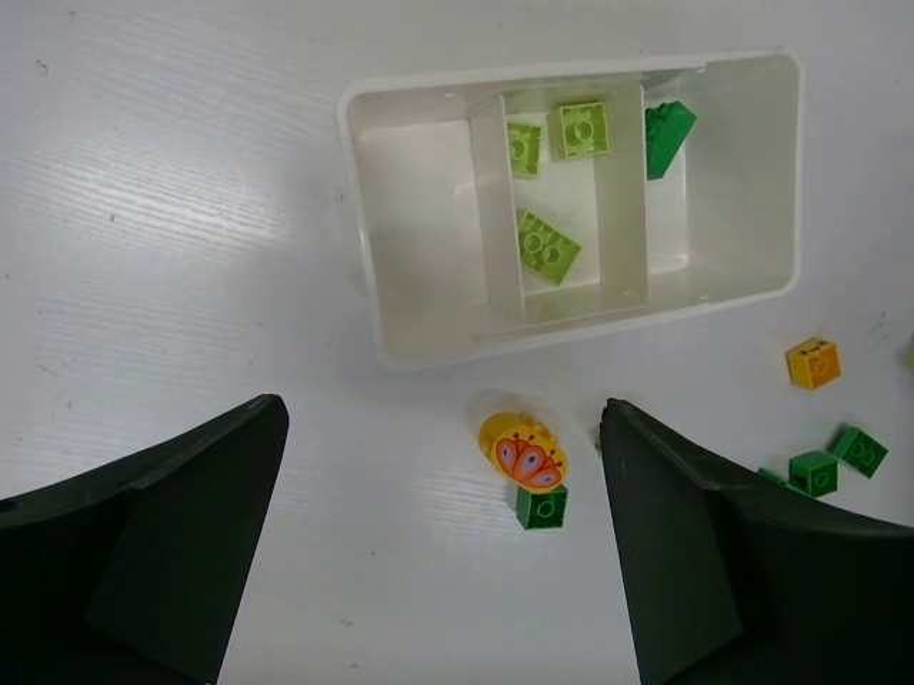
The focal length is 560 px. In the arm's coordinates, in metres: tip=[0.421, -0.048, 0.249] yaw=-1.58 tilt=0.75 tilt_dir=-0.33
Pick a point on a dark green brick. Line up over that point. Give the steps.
Dark green brick: pixel (664, 134)
Spot straight below the gripper: (349, 311)
Error right in the image ~ 0.203 m
Error up in the image ~ 0.117 m
Image right, in the arm's axes = (cos(yaw), sin(yaw)) = (cos(-1.58), sin(-1.58)) = (-0.009, -1.000)
Image up, in the arm's axes = (-sin(yaw), cos(yaw)) = (1.000, -0.009)
Move = error right * image right + error up * image up = 0.203 * (-0.009, -1.000) + 0.117 * (1.000, -0.009) = (0.115, -0.204) m
New position = tip + move = (0.421, -0.048) + (0.115, -0.204) = (0.536, -0.252) m
Distance to move = sqrt(0.115**2 + (-0.204)**2) = 0.234 m
Lined up to begin with (within 0.02 m)? 0.234 >= 0.02, so no
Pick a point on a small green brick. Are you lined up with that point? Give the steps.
Small green brick: pixel (541, 507)
Spot straight below the gripper: (349, 311)
Error right in the image ~ 0.138 m
Error up in the image ~ -0.152 m
Image right, in the arm's axes = (cos(yaw), sin(yaw)) = (cos(-1.58), sin(-1.58)) = (-0.009, -1.000)
Image up, in the arm's axes = (-sin(yaw), cos(yaw)) = (1.000, -0.009)
Move = error right * image right + error up * image up = 0.138 * (-0.009, -1.000) + (-0.152) * (1.000, -0.009) = (-0.153, -0.137) m
New position = tip + move = (0.421, -0.048) + (-0.153, -0.137) = (0.268, -0.185) m
Distance to move = sqrt((-0.153)**2 + (-0.137)**2) = 0.205 m
Lined up (within 0.02 m)? 0.205 >= 0.02, so no
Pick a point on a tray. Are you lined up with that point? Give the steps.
Tray: pixel (429, 351)
Spot straight below the gripper: (349, 311)
Error right in the image ~ 0.033 m
Error up in the image ~ -0.013 m
Image right, in the arm's axes = (cos(yaw), sin(yaw)) = (cos(-1.58), sin(-1.58)) = (-0.009, -1.000)
Image up, in the arm's axes = (-sin(yaw), cos(yaw)) = (1.000, -0.009)
Move = error right * image right + error up * image up = 0.033 * (-0.009, -1.000) + (-0.013) * (1.000, -0.009) = (-0.013, -0.033) m
New position = tip + move = (0.421, -0.048) + (-0.013, -0.033) = (0.408, -0.081) m
Distance to move = sqrt((-0.013)**2 + (-0.033)**2) = 0.035 m
Lined up (within 0.02 m)? 0.035 >= 0.02, so no
